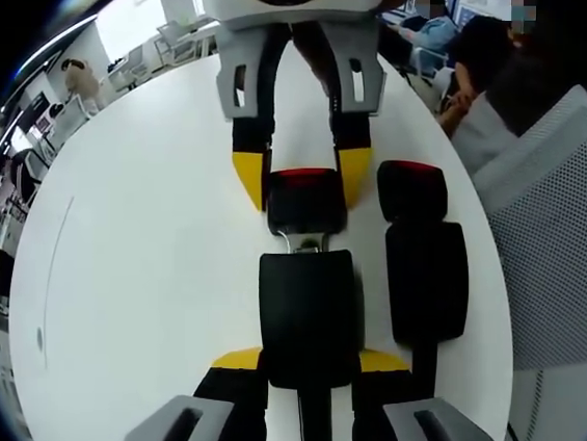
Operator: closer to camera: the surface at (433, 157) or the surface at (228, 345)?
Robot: the surface at (228, 345)
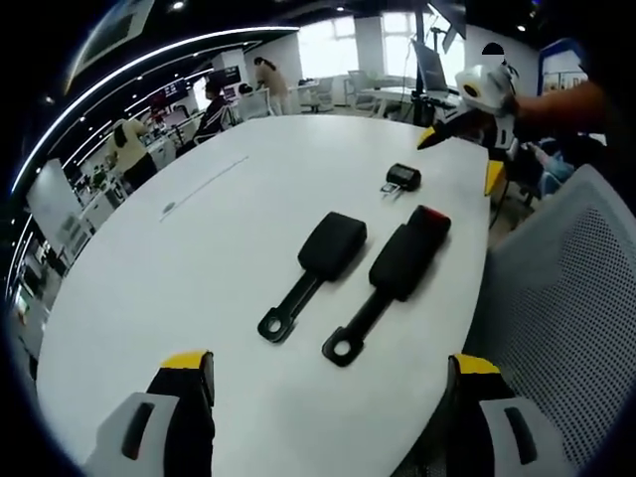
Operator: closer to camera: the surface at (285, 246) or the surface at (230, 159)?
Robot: the surface at (285, 246)
